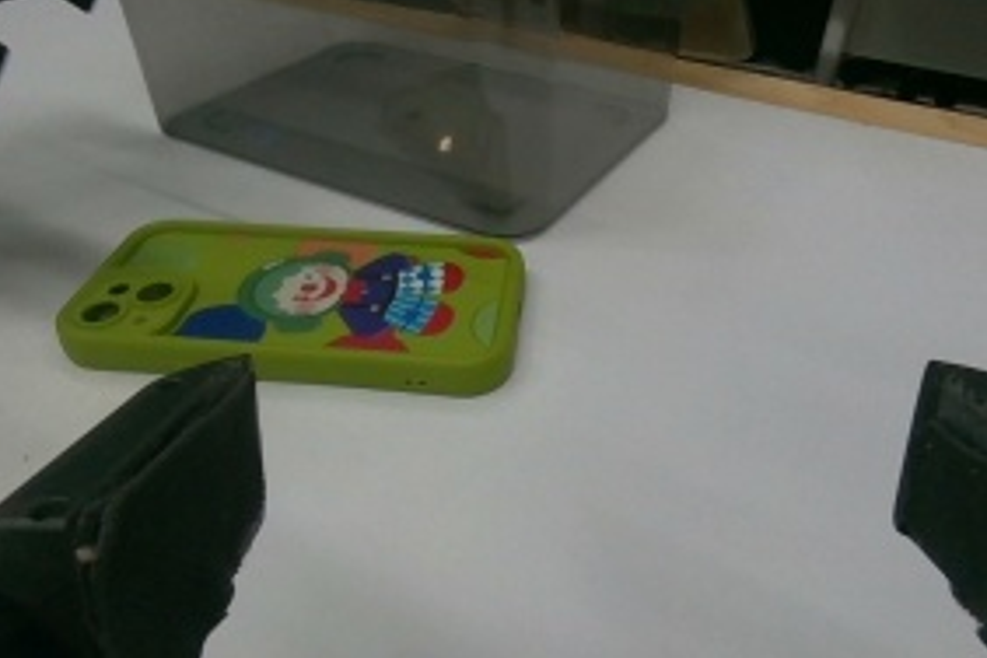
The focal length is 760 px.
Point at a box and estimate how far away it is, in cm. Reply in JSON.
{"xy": [446, 92], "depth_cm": 27.9}
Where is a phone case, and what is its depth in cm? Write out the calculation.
Pixel: (351, 309)
Endpoints: (80, 293), (517, 318)
Size in pixels = sqrt((517 - 80)^2 + (318 - 293)^2) = 438 px
True size: about 15.0 cm
Distance from the camera = focal length * true size / size in pixels = 760 * 15.0 / 438 = 26.0 cm
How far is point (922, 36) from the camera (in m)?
1.428
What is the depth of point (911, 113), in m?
0.384
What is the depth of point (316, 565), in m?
0.193
